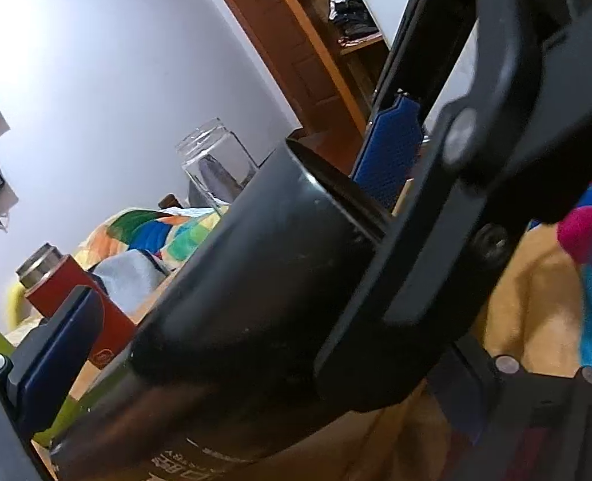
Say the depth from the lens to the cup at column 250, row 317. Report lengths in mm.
About 71 millimetres.

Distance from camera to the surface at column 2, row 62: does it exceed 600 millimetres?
yes

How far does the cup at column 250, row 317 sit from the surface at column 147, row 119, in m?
Just about 2.040 metres.

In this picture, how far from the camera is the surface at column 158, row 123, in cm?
It's 184.6 centimetres away.

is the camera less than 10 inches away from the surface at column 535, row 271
yes

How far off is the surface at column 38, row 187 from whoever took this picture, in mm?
It's roughly 1376 millimetres from the lens.

